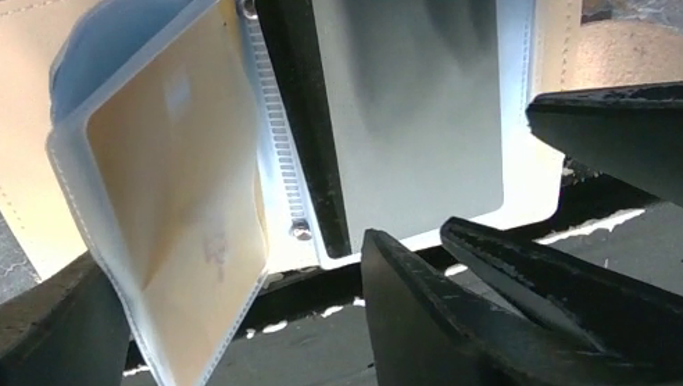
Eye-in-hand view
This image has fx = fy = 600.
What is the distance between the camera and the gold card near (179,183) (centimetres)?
approx. 12.2 cm
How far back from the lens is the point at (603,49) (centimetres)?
approx. 17.0 cm
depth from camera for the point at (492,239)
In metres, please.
approx. 0.124 m
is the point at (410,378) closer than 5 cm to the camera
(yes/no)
no
